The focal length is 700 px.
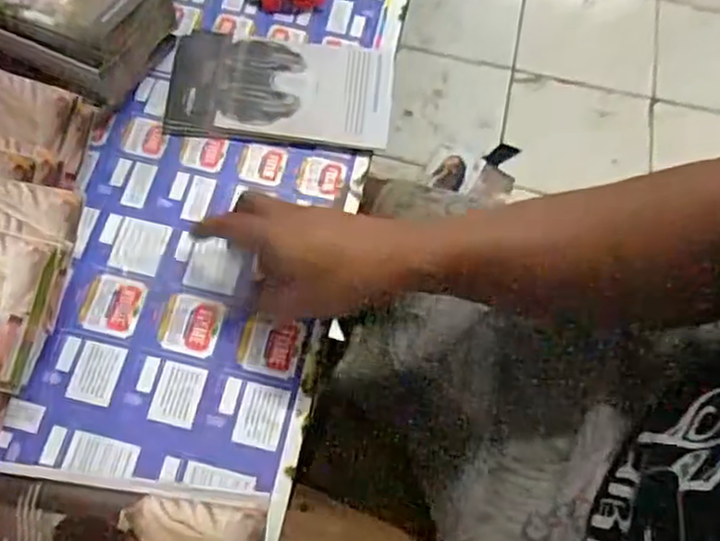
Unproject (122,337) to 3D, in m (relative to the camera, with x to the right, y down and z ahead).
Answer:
(-0.168, 0.047, 0.480)

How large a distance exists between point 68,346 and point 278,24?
335 millimetres

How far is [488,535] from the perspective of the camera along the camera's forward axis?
1.553ft

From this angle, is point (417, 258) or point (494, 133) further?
point (494, 133)

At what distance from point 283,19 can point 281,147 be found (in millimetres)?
140

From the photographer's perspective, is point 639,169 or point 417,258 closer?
point 417,258

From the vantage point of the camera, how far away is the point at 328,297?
1.524 feet

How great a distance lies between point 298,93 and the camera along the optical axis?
1.881ft

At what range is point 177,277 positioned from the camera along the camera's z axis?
50.1cm

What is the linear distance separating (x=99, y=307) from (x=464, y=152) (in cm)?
110.6

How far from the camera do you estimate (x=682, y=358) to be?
1.546 feet

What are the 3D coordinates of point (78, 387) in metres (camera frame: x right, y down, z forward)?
(-0.194, 0.080, 0.464)

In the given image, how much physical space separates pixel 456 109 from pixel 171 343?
114.0 centimetres

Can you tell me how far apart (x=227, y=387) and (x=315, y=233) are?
12.4cm

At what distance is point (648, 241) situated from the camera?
0.448 m

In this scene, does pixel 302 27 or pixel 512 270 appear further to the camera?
pixel 302 27

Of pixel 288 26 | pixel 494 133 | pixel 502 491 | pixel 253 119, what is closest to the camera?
pixel 502 491

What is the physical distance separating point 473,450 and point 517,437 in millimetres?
33

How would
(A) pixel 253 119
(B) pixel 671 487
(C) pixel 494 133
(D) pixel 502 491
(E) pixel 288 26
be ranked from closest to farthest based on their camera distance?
(B) pixel 671 487, (D) pixel 502 491, (A) pixel 253 119, (E) pixel 288 26, (C) pixel 494 133

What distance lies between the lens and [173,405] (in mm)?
468

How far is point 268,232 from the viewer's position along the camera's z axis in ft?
1.515

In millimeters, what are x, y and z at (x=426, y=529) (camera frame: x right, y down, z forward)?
(43, 180, 504)

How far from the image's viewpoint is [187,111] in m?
0.552
